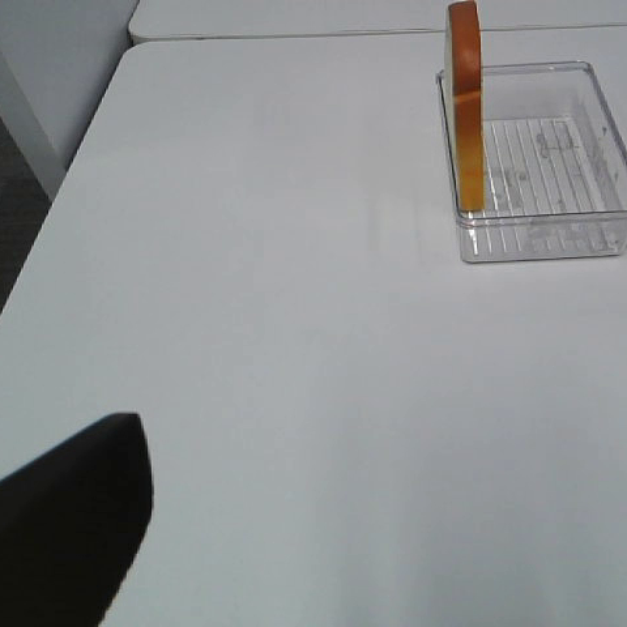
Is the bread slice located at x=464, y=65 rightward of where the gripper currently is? Yep
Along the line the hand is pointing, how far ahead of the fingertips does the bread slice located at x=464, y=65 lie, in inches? Close to 14.0 inches.
